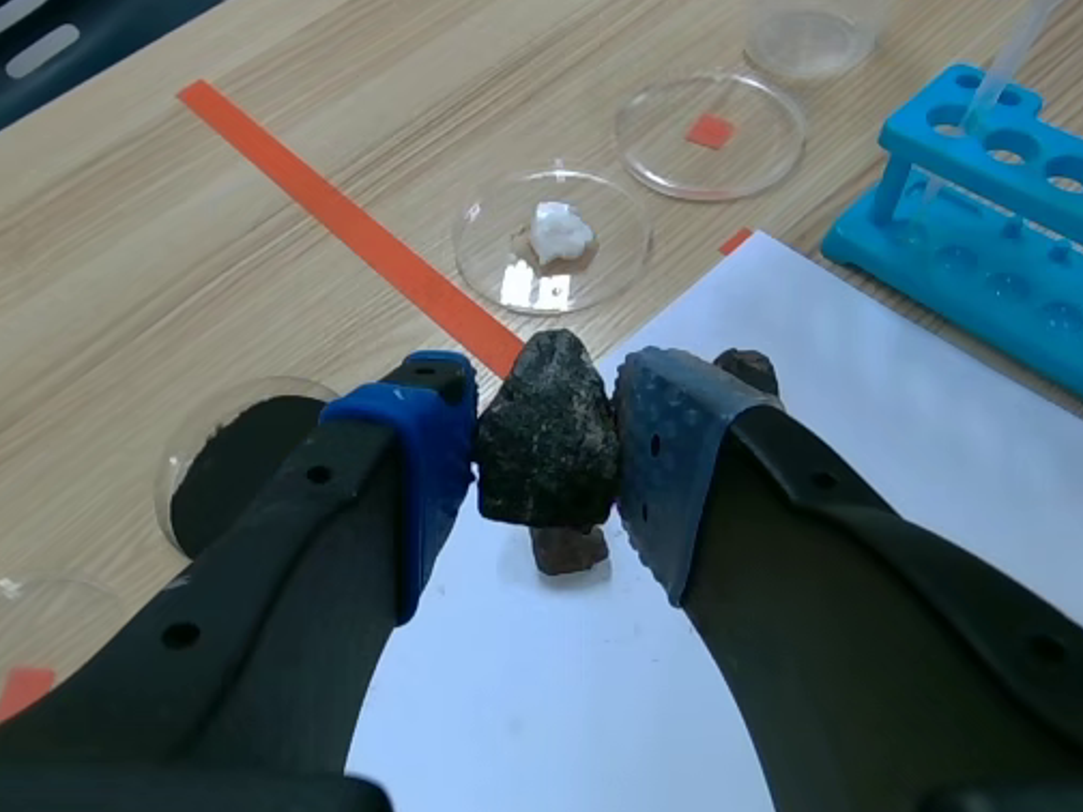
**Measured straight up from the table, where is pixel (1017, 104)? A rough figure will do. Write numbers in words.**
seven centimetres

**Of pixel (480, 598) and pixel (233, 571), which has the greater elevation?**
pixel (233, 571)

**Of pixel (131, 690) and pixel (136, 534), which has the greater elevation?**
pixel (131, 690)

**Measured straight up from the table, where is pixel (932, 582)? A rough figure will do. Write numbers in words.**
twenty-two centimetres

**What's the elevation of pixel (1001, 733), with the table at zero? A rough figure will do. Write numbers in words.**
twenty-two centimetres

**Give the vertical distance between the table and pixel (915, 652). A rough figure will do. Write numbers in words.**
twenty-one centimetres

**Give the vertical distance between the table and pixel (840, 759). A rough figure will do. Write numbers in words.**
nineteen centimetres

